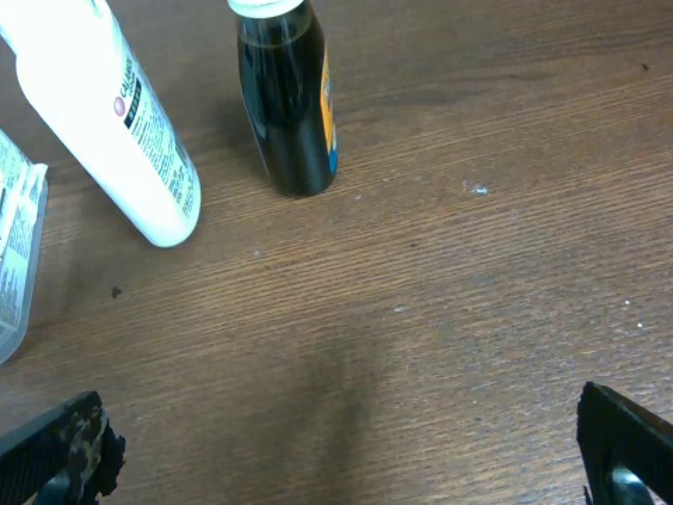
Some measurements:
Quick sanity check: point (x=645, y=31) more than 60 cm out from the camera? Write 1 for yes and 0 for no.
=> 0
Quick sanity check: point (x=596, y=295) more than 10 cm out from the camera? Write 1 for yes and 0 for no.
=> 1
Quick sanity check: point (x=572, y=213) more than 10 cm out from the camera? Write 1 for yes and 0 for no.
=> 1
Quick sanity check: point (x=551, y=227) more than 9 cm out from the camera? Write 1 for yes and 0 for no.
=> 1
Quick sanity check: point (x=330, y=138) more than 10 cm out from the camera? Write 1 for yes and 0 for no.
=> 1
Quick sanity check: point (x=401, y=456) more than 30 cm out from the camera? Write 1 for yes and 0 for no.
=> 0
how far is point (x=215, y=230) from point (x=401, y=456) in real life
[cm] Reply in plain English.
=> Point (x=401, y=456) and point (x=215, y=230) are 13.3 cm apart.
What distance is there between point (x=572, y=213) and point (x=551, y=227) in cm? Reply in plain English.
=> Straight-line distance, point (x=572, y=213) to point (x=551, y=227): 1.3 cm.
